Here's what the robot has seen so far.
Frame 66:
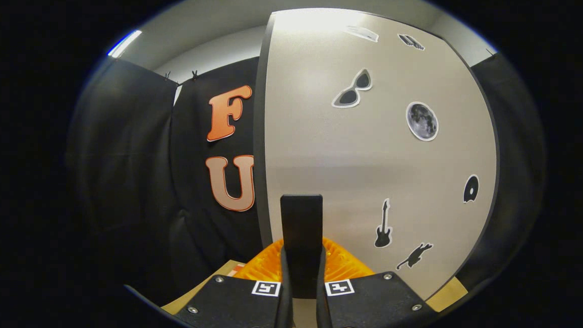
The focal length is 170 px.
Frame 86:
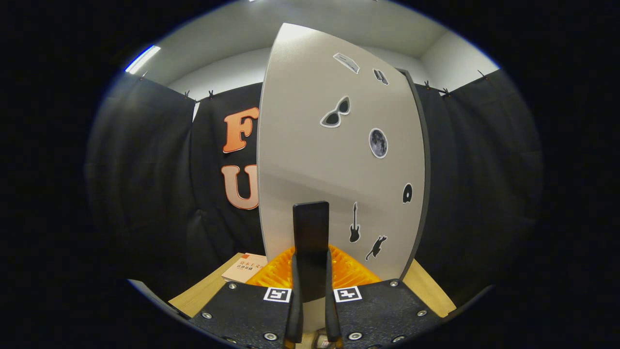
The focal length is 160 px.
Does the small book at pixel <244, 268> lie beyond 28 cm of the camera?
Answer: Yep
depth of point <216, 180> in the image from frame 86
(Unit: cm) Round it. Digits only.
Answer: 86
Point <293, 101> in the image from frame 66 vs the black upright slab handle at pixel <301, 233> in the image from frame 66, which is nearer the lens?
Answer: black upright slab handle at pixel <301, 233> in the image from frame 66
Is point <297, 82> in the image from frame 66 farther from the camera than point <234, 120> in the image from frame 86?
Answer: Nope
